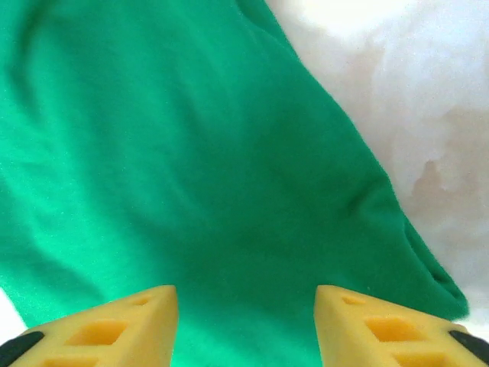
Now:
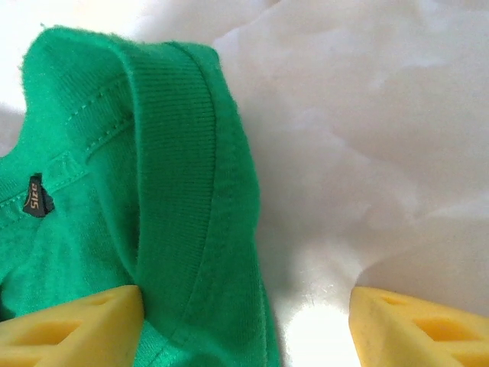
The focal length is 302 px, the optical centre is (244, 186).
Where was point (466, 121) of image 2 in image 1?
out of view
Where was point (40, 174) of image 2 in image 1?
out of view
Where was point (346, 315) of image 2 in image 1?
moved
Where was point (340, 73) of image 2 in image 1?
out of view
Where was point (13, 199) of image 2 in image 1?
out of view
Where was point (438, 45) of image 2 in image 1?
out of view
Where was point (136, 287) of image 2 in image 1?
on the gripper
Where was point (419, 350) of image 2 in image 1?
on the gripper
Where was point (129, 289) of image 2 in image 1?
on the gripper
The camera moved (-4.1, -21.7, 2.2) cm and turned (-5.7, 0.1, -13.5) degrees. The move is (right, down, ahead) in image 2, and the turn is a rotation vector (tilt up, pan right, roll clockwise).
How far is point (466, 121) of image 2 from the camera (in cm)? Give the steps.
Match in image 1: out of view, so can't triangulate
Depth by eye ≈ 7.6 cm
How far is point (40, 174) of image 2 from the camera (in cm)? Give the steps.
Match in image 1: out of view, so can't triangulate
Depth by eye ≈ 12.1 cm
